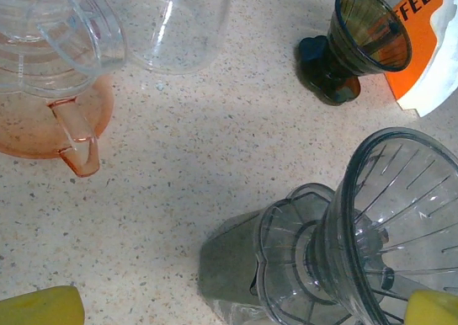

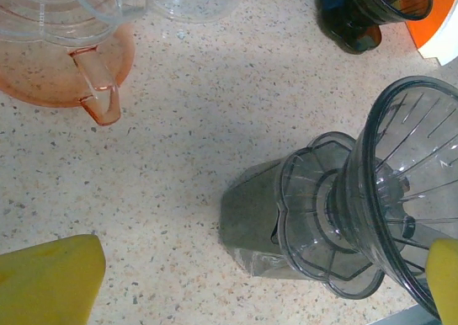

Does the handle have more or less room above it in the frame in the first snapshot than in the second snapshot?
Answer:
more
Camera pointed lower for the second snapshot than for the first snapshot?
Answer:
yes
